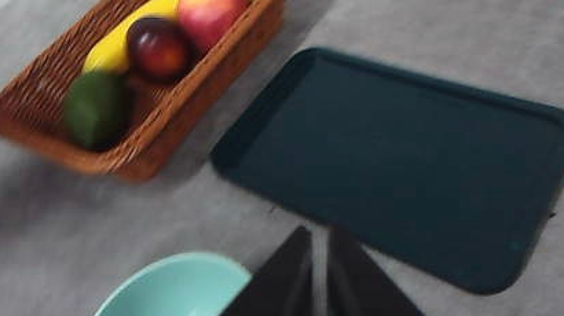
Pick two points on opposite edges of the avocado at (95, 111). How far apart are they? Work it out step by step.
Physical span: about 5.7 cm
Opposite edges: (62, 111), (129, 111)
Span in the image = 129 - 62 = 67 px
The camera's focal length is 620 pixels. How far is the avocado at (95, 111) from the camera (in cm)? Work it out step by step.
Distance from the camera = focal length * physical span / span in the image = 620 * 5.7 / 67 = 52.7 cm
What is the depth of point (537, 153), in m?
0.452
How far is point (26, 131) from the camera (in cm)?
53.3
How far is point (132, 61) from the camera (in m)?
0.594
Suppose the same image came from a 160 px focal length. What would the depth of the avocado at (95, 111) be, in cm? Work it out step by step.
Distance from the camera = focal length * physical span / span in the image = 160 * 5.7 / 67 = 13.6 cm
